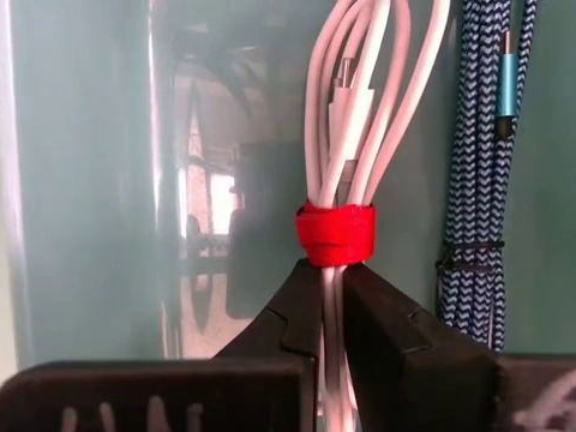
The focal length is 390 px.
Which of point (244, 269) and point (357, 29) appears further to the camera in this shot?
point (244, 269)

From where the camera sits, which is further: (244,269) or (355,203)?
(244,269)

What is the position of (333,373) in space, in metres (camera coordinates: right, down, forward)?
(0.011, 0.037, 0.092)

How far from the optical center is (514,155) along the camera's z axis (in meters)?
0.113

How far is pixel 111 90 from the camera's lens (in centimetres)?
10.6

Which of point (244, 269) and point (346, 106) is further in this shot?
point (244, 269)

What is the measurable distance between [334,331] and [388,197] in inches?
1.78

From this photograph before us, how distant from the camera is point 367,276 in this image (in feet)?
0.297

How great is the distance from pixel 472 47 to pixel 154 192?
0.098m

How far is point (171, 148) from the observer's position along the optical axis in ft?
0.358

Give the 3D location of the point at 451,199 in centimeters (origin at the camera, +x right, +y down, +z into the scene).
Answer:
(4.8, -0.5, 11.3)

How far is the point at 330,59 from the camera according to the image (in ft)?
0.312

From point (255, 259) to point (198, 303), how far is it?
21mm

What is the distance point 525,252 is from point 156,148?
11.3cm

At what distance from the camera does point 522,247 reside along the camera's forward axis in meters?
0.116

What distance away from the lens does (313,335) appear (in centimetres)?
6.5

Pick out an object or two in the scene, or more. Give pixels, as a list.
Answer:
- red tie (336, 232)
- white cable (353, 108)
- blue-and-white braided cable (483, 180)

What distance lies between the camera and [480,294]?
0.112 meters
